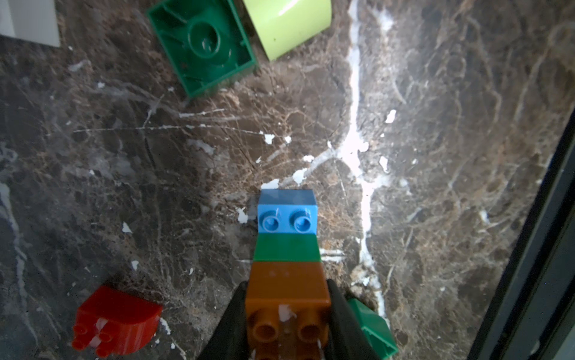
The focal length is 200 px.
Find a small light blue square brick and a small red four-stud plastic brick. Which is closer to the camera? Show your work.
Small light blue square brick: pixel (286, 208), depth ≈ 10.4 cm
Small red four-stud plastic brick: pixel (116, 319), depth ≈ 13.7 cm
Compare the depths: 10.4 < 13.7
Closer to the camera: small light blue square brick
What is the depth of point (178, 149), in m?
0.117
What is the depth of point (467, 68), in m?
0.099
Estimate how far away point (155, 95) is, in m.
0.108
